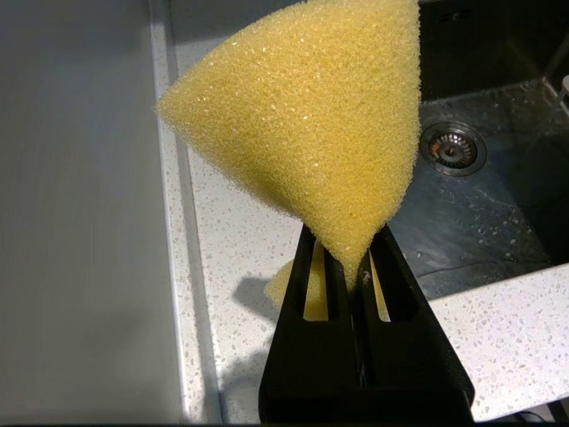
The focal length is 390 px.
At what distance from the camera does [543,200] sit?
605 mm

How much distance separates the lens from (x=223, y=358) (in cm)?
34.5

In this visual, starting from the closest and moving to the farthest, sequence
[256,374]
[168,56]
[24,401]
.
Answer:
[24,401] → [256,374] → [168,56]

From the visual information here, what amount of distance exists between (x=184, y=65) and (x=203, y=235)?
24.6 centimetres

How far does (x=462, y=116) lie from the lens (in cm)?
69.3

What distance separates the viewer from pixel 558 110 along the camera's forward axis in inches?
26.57

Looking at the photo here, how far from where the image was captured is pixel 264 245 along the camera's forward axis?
1.289ft

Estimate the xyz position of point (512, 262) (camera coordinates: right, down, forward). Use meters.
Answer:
(0.348, 0.075, 0.560)

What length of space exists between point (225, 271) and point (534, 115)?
0.641m

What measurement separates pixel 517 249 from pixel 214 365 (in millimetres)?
487

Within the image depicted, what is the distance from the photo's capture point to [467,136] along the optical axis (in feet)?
2.211

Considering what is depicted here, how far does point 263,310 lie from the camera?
36.1 centimetres

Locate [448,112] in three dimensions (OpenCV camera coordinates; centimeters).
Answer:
(30.6, -18.7, 69.8)

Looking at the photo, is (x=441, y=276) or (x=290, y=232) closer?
(x=290, y=232)

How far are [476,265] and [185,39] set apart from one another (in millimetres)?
534

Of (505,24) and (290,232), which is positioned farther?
(505,24)

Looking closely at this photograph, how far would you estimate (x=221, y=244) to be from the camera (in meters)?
0.397
